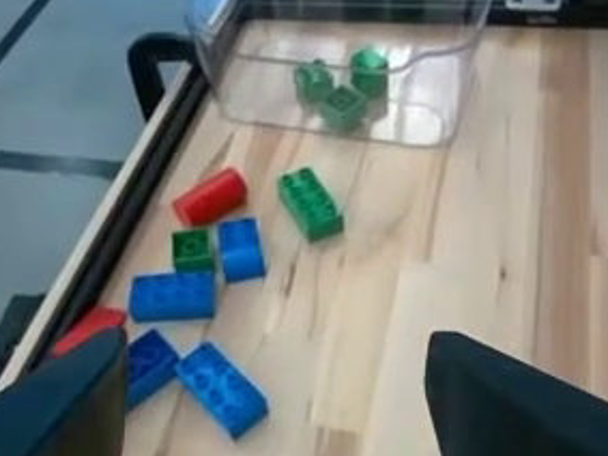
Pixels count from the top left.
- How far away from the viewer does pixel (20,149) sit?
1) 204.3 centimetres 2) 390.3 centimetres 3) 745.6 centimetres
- 1
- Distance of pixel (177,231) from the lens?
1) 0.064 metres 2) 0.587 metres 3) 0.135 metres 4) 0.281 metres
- 2
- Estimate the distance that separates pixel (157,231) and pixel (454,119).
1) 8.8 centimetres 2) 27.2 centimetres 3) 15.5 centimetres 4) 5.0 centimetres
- 2
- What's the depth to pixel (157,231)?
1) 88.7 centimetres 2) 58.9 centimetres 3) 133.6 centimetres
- 2
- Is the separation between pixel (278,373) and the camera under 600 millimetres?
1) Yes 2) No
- 1
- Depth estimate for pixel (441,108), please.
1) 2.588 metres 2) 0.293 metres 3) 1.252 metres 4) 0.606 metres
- 4
